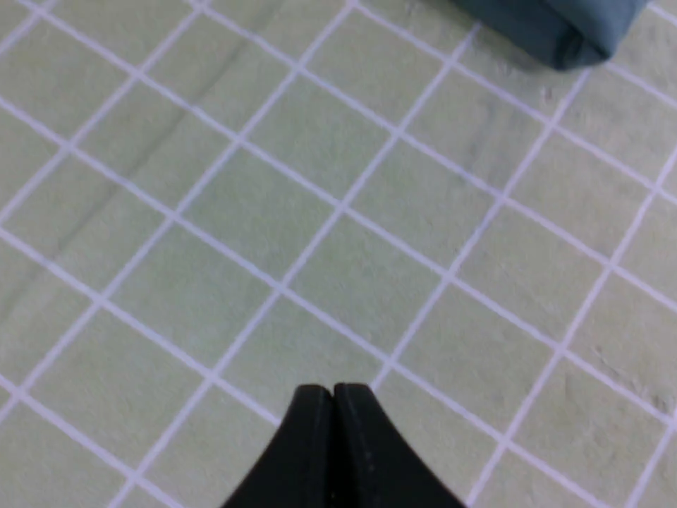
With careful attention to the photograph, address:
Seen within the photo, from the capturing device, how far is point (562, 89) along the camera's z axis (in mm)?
277

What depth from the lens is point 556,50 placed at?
0.873 feet

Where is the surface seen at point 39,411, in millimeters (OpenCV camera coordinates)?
(-103, 54, 216)

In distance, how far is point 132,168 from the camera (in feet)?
0.80

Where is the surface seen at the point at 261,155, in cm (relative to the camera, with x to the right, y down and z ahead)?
(-3.0, -3.9, 25.2)

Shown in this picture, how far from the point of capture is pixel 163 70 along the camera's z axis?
25.9cm

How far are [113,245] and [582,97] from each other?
7.92 inches

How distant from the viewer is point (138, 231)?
237 mm

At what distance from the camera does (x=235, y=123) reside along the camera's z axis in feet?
0.83

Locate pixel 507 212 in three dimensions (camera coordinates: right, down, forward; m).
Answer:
(0.067, -0.017, 0.257)

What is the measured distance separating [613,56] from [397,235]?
0.423ft

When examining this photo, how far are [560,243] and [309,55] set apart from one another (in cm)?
12.7

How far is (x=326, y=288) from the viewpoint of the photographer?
239mm

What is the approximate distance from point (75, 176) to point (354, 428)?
187 mm

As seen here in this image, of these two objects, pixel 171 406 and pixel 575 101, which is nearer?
pixel 171 406

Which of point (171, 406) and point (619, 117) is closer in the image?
point (171, 406)

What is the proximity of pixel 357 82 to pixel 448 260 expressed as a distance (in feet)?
0.27

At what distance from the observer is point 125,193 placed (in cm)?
24.1

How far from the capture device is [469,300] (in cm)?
24.4

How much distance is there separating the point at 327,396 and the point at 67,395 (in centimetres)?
14.5
